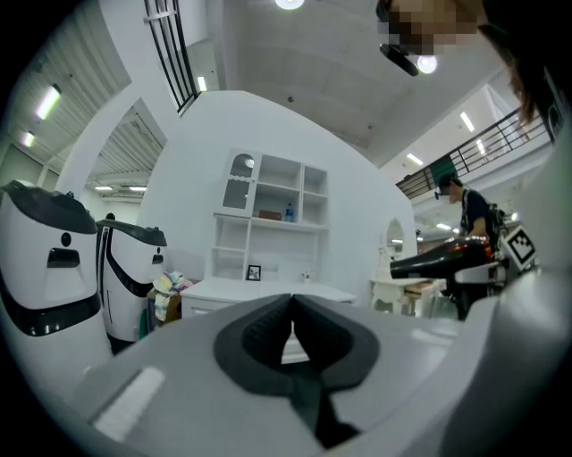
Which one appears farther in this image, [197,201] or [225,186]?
[197,201]

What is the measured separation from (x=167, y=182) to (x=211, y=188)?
0.612 meters

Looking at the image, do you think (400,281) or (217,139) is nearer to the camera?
(400,281)

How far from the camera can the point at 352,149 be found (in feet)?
6.226

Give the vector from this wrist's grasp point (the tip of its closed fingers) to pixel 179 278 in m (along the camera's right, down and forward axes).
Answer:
(-0.761, 0.301, 0.643)

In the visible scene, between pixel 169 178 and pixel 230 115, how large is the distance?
127.3 cm

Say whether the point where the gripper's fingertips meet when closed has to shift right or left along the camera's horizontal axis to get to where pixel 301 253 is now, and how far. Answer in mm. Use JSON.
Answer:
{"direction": "right", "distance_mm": 134}

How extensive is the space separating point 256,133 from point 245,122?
301mm

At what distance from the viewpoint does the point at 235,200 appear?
1051 mm

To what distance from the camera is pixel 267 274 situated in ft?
3.957

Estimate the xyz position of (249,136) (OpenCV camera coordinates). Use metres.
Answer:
(-0.509, -1.218, 1.565)

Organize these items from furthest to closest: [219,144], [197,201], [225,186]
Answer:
[219,144]
[197,201]
[225,186]

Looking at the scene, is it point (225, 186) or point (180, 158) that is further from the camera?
point (180, 158)

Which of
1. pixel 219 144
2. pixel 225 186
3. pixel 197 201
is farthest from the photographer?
pixel 219 144

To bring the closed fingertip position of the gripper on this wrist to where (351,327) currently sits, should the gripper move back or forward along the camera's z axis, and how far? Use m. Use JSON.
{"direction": "back", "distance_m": 0.053}

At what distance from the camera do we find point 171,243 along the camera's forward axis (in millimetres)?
1152

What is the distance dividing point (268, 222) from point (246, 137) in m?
1.269

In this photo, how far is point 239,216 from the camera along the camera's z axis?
40.61 inches

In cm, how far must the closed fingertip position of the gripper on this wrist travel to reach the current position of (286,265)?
119.4

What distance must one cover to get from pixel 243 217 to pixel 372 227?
5.230ft

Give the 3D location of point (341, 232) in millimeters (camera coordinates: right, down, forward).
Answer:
(623, 63, 1498)

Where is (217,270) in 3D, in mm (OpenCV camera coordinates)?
(-654, 401, 1142)

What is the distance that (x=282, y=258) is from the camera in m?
1.334

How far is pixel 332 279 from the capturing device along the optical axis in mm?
1362

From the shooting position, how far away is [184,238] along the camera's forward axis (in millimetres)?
1194

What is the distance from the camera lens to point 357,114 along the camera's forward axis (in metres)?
3.663

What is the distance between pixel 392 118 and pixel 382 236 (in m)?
5.262
